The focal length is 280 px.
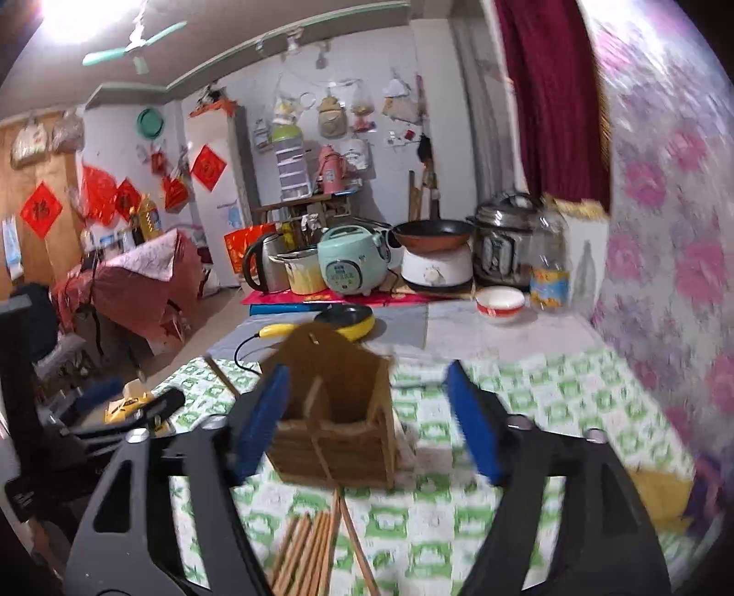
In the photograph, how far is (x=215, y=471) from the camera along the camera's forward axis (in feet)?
0.200

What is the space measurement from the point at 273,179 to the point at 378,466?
8.419ft

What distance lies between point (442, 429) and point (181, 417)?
0.449 m

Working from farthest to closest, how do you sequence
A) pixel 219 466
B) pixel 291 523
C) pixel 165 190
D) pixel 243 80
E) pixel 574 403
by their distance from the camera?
pixel 165 190
pixel 243 80
pixel 574 403
pixel 291 523
pixel 219 466

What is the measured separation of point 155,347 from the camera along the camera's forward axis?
156.9cm

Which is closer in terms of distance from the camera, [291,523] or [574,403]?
[291,523]

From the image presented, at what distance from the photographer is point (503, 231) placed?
71.9 cm

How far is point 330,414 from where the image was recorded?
293mm

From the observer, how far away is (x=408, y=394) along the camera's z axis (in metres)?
0.431

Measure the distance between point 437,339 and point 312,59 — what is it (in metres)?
2.553

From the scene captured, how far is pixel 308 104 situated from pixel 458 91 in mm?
1259

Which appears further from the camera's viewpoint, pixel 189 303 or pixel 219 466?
pixel 189 303

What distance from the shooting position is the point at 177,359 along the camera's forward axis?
1.514 meters

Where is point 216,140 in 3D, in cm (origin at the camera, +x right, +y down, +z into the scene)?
(-129.3, -130.9, 190.9)

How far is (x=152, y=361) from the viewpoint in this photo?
1.507 meters

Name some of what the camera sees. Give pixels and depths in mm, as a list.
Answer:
- white bowl (499,302): 607 mm
- wooden utensil holder (330,412): 293 mm
- rice cooker (350,266): 825 mm
- green-and-white tablecloth (527,404): 350 mm
- yellow pan (347,318): 679 mm
- bottle (548,271): 569 mm

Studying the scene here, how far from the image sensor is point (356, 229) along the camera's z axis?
896mm

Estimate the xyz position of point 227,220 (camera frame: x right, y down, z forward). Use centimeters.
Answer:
(-124.1, -64.7, 222.9)
